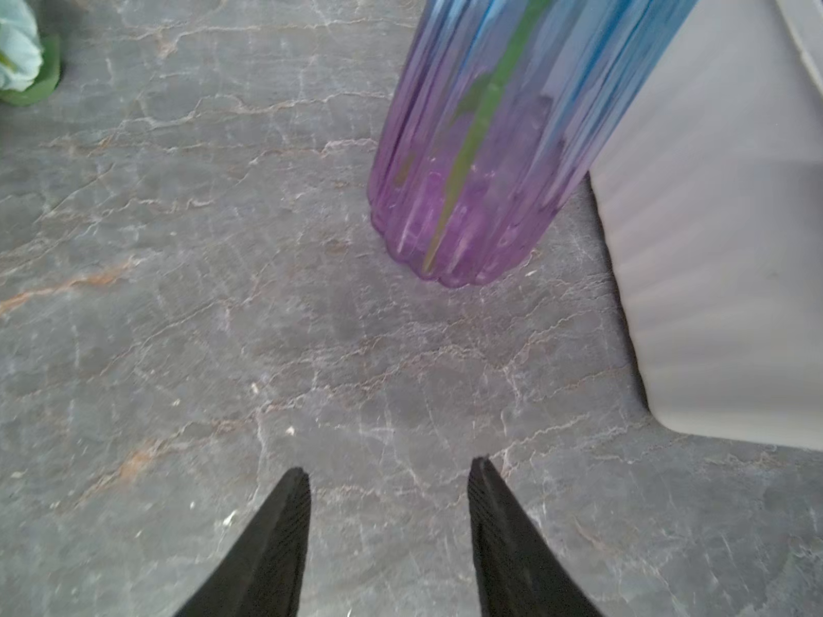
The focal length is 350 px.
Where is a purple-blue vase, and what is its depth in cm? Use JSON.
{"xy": [523, 75], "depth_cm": 11.8}
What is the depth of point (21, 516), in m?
0.17
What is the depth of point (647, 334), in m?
0.20
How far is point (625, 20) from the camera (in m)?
0.10
